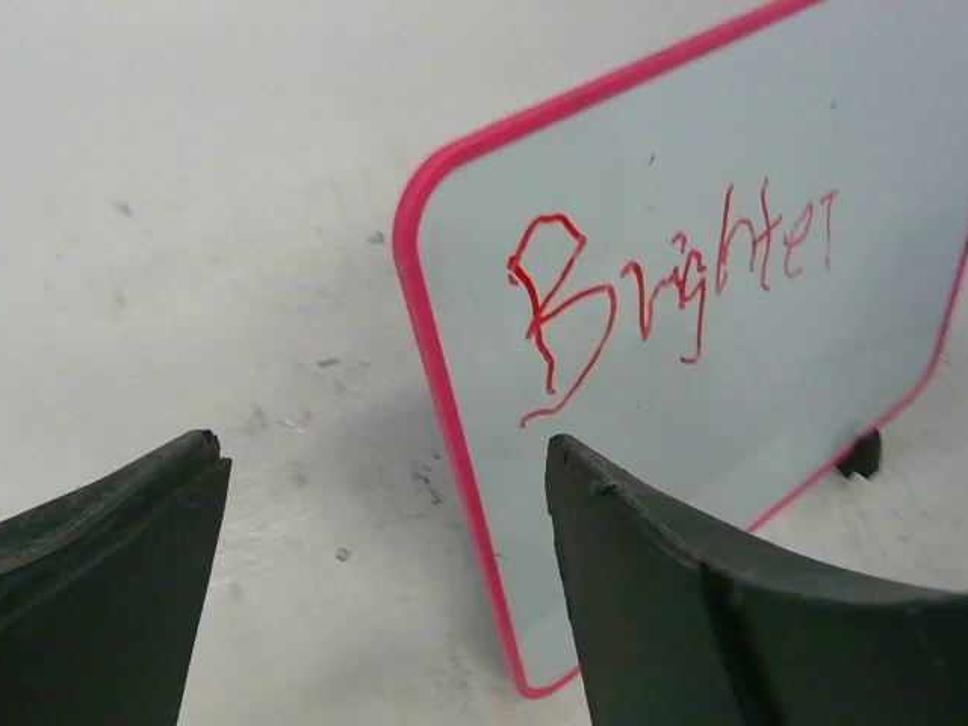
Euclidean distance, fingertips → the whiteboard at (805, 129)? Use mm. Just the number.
208
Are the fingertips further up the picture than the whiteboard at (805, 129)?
no
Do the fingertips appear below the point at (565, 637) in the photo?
no
